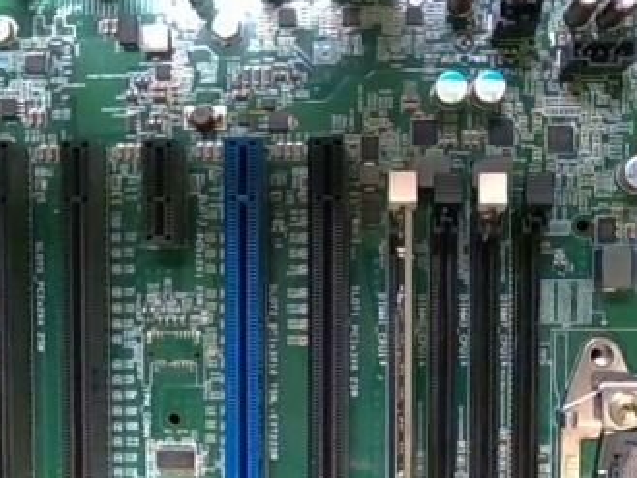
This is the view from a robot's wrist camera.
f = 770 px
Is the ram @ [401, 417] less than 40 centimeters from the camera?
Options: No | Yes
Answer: Yes
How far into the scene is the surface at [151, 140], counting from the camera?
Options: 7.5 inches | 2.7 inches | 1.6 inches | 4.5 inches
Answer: 7.5 inches
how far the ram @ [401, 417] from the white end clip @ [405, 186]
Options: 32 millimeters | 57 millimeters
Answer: 57 millimeters
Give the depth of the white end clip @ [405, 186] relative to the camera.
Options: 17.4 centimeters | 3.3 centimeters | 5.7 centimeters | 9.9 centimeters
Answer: 17.4 centimeters
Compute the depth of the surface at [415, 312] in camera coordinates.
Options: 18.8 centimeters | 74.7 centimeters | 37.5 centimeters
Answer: 18.8 centimeters
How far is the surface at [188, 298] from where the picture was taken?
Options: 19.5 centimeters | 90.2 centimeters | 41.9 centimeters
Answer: 19.5 centimeters
